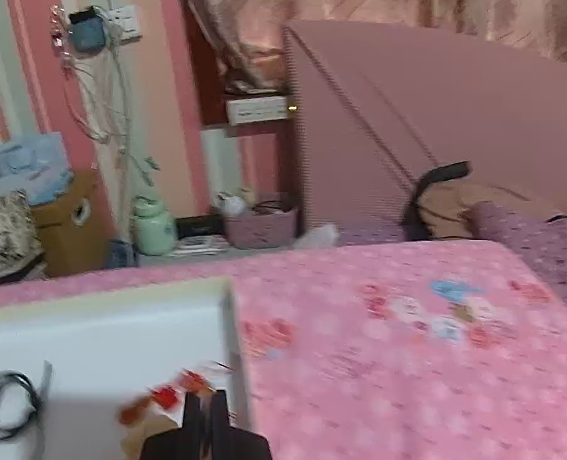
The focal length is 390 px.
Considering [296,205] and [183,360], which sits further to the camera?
[296,205]

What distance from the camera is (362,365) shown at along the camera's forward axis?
29.4 centimetres

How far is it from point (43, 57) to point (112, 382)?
912 mm

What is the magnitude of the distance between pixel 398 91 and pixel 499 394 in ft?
2.670

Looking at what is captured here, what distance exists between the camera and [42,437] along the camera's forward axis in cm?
22.2

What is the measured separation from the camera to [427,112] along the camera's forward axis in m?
0.938

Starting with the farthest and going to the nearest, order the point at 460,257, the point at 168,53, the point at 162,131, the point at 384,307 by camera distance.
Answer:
the point at 162,131 > the point at 168,53 > the point at 460,257 > the point at 384,307

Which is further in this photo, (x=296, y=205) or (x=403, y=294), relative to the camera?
(x=296, y=205)

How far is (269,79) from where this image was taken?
0.963 meters

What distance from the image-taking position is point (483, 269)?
419mm

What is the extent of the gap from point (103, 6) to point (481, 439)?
1.061m

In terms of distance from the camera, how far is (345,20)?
0.889 meters

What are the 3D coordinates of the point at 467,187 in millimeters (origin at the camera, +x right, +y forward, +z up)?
(499, 954, 130)

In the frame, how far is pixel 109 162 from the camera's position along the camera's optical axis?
964 mm

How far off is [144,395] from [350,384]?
16.1 cm

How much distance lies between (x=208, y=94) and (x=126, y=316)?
29.03 inches

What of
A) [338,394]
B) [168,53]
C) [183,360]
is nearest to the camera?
[338,394]

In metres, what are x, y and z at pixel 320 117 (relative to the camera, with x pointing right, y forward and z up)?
(0.096, 0.894, 0.268)

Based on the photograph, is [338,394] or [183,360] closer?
[338,394]

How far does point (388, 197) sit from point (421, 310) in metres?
0.679

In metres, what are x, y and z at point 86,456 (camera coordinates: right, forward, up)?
(-0.138, 0.215, -0.162)

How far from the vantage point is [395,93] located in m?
0.911

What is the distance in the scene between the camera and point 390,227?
999 millimetres
